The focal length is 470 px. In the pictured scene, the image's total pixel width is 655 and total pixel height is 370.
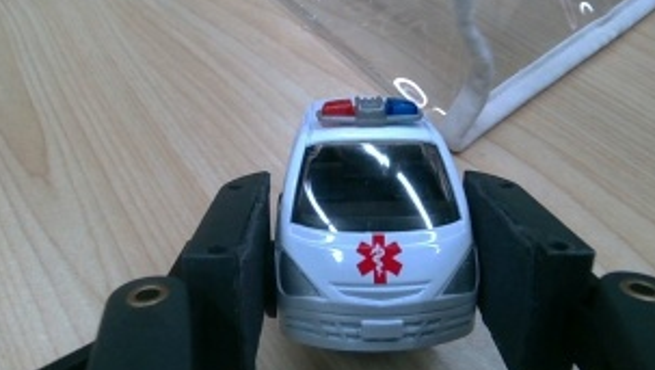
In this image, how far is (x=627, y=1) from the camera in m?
0.20

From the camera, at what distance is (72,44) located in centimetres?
19.2

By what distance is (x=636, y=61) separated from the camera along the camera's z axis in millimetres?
188

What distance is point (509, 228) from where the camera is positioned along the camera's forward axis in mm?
77

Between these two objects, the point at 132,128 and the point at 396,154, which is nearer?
the point at 396,154

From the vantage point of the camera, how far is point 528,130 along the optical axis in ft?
0.54

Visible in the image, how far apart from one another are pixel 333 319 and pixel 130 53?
158 mm

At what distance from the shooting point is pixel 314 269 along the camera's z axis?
0.257 ft

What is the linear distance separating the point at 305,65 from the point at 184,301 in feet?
0.45

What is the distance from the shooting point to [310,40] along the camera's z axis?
19.4 centimetres

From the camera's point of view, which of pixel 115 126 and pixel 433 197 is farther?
pixel 115 126

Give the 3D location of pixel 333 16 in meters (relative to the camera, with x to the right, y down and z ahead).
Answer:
(0.003, -0.074, 0.203)

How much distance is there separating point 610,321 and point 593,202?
0.10 meters

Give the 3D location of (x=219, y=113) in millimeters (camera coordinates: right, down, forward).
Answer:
(-39, -26, 170)

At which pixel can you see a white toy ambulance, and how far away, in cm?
(372, 230), 8.0 cm

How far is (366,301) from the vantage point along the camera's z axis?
0.07 m

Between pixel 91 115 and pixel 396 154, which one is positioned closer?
pixel 396 154

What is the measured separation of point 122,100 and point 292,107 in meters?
0.06
